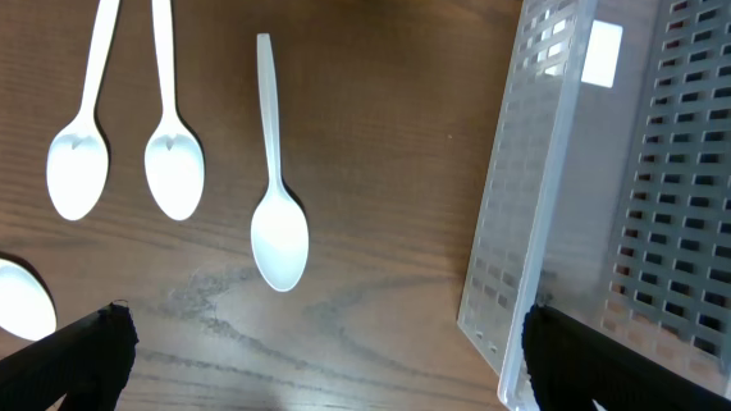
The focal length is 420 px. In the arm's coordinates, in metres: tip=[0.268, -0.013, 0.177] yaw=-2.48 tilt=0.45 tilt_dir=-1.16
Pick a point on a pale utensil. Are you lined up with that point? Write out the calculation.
Pale utensil: pixel (279, 237)
Going straight down, the gripper lands at: (291, 225)
Gap right in the image ≈ -0.008 m
Gap up in the image ≈ -0.008 m
Image right, in the arm's axes = (cos(yaw), sin(yaw)) = (cos(-2.48), sin(-2.48)) = (-0.789, -0.614)
Image up, in the arm's axes = (-sin(yaw), cos(yaw)) = (0.614, -0.789)
Move = gap right × image right + gap up × image up = -0.008 × (-0.789, -0.614) + (-0.008) × (0.614, -0.789) = (0.001, 0.011) m
Goal = tip + move = (0.268, -0.013) + (0.001, 0.011) = (0.269, -0.002) m
Distance to move = √(0.001² + 0.011²) = 0.011 m
Lined up (within 0.02 m)? 0.011 < 0.02, so yes
